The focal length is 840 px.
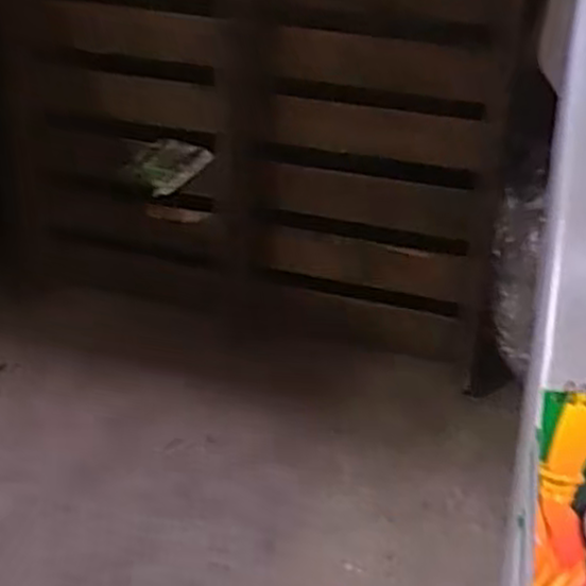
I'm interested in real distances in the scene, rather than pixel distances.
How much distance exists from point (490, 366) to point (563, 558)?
3.844ft

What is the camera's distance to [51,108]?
156.3 centimetres

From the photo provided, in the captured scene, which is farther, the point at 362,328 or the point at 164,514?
the point at 362,328

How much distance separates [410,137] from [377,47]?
16.6 cm

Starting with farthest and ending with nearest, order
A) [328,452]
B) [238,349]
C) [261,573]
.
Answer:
1. [238,349]
2. [328,452]
3. [261,573]

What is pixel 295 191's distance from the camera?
150.4 centimetres

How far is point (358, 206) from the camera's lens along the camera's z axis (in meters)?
1.48

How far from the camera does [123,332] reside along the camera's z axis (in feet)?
5.30

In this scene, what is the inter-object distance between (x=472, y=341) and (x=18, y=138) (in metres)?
0.93

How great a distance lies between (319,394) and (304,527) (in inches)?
10.30

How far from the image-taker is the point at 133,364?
1.58 m

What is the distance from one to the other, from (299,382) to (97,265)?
456mm

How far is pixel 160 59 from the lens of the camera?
1.44 meters

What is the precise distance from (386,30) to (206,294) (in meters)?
0.59

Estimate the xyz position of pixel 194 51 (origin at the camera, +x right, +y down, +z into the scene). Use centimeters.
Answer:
(-16.7, -40.9, 140.8)

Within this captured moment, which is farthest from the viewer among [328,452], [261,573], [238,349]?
[238,349]

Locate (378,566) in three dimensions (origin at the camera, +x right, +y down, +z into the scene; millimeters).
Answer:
(130, 411, 1279)

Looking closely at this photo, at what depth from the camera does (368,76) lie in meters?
1.37

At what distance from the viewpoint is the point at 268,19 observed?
1.33 metres

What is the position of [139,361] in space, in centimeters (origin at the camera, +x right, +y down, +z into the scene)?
(-28.4, 12.6, 158.8)

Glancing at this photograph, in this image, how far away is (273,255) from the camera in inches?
61.26

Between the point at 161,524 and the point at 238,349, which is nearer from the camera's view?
the point at 161,524
